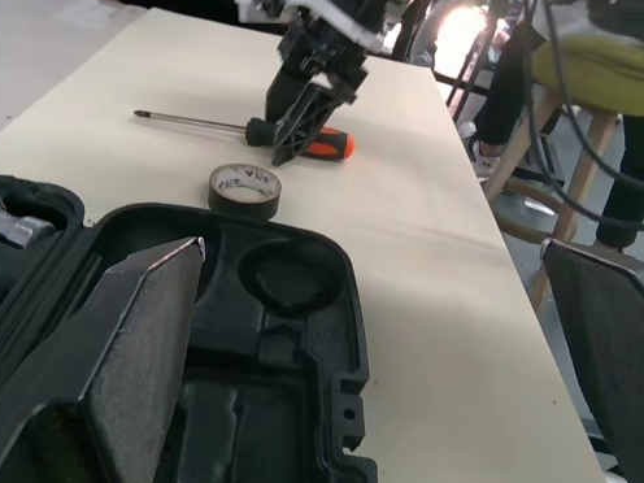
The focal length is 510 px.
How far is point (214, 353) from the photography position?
0.765 feet

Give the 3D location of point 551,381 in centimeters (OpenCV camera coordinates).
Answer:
(12.8, 7.8, 28.3)

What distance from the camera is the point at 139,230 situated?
0.28 m

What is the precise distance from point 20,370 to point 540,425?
0.837 ft

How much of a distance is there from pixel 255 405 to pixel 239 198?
16.1 cm

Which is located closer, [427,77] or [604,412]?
[604,412]

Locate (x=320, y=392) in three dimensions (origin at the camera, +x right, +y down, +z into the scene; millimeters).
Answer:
(-1, 65, 223)

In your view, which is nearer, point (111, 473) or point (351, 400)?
point (111, 473)

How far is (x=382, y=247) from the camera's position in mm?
354

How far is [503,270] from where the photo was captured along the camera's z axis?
36.1 cm

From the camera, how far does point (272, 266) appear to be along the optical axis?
0.29 m

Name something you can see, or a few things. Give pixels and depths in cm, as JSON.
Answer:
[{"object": "tape roll", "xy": [244, 186], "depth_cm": 35.7}]

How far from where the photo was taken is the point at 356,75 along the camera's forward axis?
0.37 meters

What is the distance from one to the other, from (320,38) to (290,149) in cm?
8.9

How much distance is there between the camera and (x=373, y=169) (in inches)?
17.24

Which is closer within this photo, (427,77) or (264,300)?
(264,300)

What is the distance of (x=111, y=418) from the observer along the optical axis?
0.06 meters

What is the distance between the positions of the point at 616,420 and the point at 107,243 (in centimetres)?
25.0
